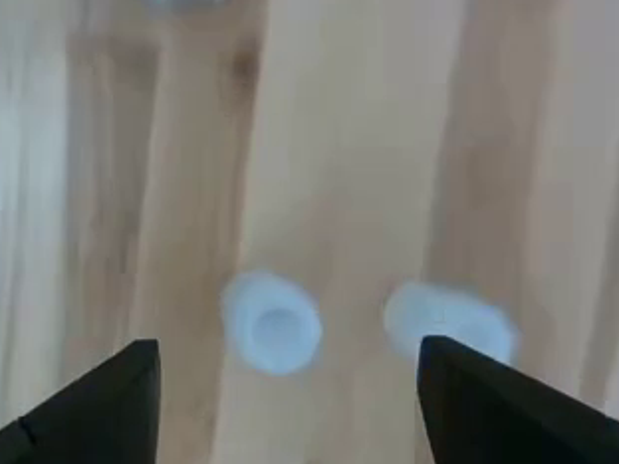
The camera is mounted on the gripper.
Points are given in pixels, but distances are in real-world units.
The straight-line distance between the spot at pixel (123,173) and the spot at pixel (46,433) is 21 cm.
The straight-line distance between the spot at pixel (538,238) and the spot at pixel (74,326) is 21 cm.
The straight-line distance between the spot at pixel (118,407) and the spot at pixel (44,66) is 22 cm.
